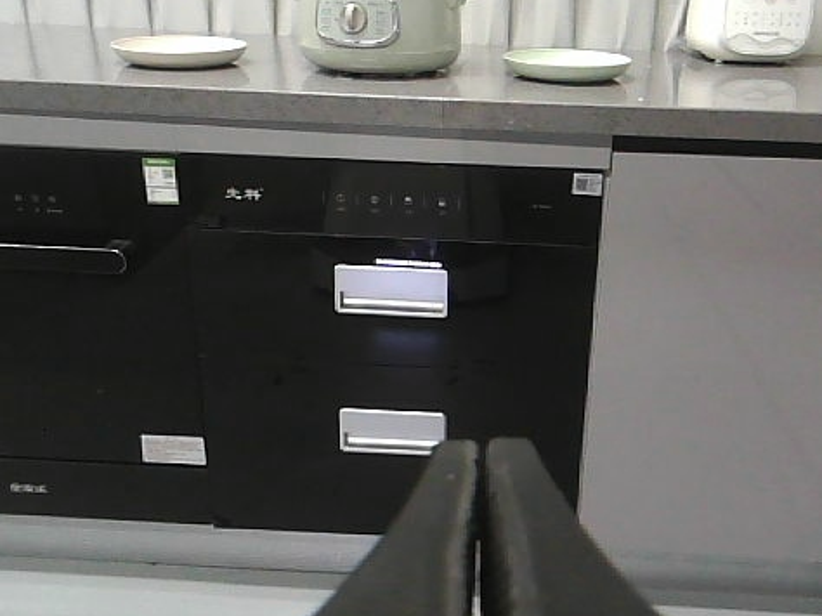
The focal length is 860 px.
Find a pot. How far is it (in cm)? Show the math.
Pixel: (359, 25)
Endpoints: (296, 22), (461, 27)
Span in pixels = sqrt((461 - 296)**2 + (27 - 22)**2) = 165 px
Actual span ~ 24.1 cm
Distance = focal length * actual span / span in pixels = 860 * 24.1 / 165 = 125.6 cm
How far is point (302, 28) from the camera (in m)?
1.271
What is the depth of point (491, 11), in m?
1.693
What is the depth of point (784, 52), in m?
1.495
